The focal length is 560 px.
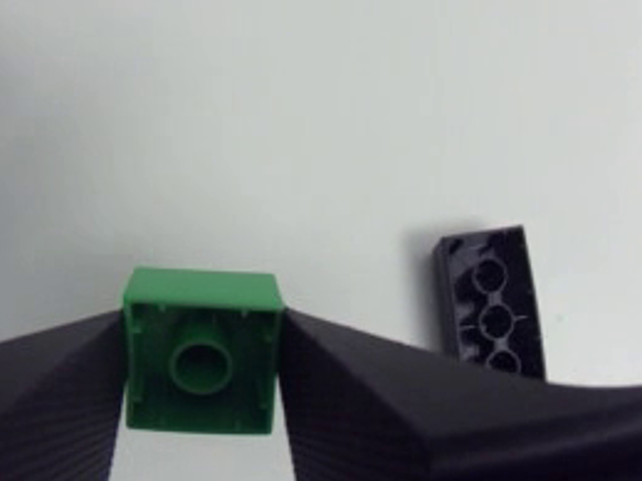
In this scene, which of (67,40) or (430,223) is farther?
(67,40)

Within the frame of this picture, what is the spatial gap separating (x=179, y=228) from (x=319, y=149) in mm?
64

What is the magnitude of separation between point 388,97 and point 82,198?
136 millimetres

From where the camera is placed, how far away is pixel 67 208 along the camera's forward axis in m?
0.219

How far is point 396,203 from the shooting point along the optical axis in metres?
0.218

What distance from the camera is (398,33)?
0.237 metres

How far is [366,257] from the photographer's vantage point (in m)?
0.213

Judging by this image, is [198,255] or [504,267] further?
[198,255]

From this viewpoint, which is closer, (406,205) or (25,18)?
(406,205)

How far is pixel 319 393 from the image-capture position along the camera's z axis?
0.083m

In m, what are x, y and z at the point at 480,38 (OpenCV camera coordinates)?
(0.075, -0.088, 0.237)

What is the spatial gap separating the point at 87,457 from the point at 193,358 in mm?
38

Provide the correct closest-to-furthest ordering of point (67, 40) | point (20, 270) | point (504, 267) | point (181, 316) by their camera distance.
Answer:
point (181, 316), point (504, 267), point (20, 270), point (67, 40)

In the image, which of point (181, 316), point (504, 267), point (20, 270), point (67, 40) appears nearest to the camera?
point (181, 316)

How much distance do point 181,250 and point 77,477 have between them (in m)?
0.147

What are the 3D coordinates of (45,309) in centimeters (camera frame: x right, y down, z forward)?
(-11.0, 3.0, 20.8)

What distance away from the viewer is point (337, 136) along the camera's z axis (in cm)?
22.5

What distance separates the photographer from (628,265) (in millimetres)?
210

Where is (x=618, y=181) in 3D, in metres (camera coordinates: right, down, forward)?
(0.131, -0.021, 0.219)

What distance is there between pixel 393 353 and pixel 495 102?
178 mm

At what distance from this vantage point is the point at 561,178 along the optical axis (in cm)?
22.0

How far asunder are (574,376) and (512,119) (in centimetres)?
10.7

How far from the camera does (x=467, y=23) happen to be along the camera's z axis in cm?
23.9
